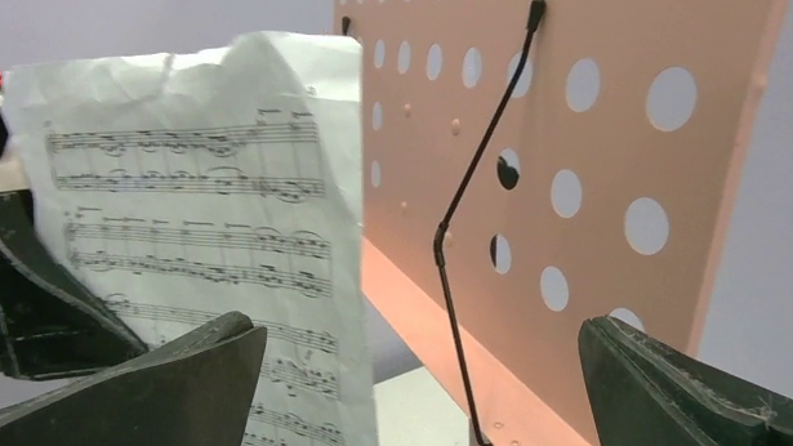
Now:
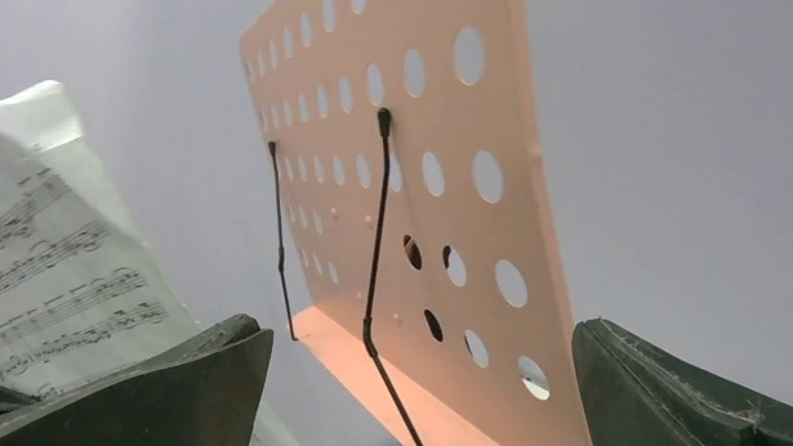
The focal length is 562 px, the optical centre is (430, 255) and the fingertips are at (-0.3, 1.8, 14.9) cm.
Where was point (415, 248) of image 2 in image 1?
[506, 163]
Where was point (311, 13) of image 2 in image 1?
out of view
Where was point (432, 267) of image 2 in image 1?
[530, 190]
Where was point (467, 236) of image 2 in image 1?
[603, 163]
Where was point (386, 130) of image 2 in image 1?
[534, 24]
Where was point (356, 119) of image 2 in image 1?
[487, 6]
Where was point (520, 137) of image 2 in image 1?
[748, 60]
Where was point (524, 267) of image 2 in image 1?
[676, 210]
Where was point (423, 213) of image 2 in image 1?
[546, 127]
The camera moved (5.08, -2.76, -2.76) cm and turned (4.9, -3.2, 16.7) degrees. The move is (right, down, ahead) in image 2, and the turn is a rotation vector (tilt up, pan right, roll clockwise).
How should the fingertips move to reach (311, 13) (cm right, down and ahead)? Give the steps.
In image 1: out of view, so can't triangulate
Depth by eye: about 31.6 cm
Right of the camera = (x - centre x) * depth / focal length = (311 - 430) * 31.6 / 562 = -6.7 cm
Down from the camera = (y - centre y) * depth / focal length = (13 - 255) * 31.6 / 562 = -13.6 cm
From the fingertips = (right, down, depth) - fingertips = (-6.7, -13.6, 31.6) - (-0.3, 1.8, 14.9) = (-6.4, -15.4, 16.7) cm
Between the fingers? no
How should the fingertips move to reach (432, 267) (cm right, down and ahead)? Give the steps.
In image 1: (530, 190)
Lens distortion: small
Without the rotation = (530, 190) rotated by (-4.9, 3.2, -16.7) degrees = (545, 207)
Disparity in x = 545 - 432 = 113 px
Pixels from centre = 545 - 430 = 115 px
Depth = (focal length * move right - pixels from centre * move ahead) / disparity = (562 * 5.08 - 115 * (-2.76)) / 113 = (2854.96 - (-317.4)) / 113 = 3172.36 / 113 = 28.1 cm
Right of the camera = (x - centre x) * depth / focal length = (432 - 430) * 28.1 / 562 = 0.1 cm
Down from the camera = (y - centre y) * depth / focal length = (267 - 255) * 28.1 / 562 = 0.6 cm
From the fingertips = (right, down, depth) - fingertips = (0.1, 0.6, 28.1) - (-0.3, 1.8, 14.9) = (0.4, -1.2, 13.2) cm
Between the fingers? no
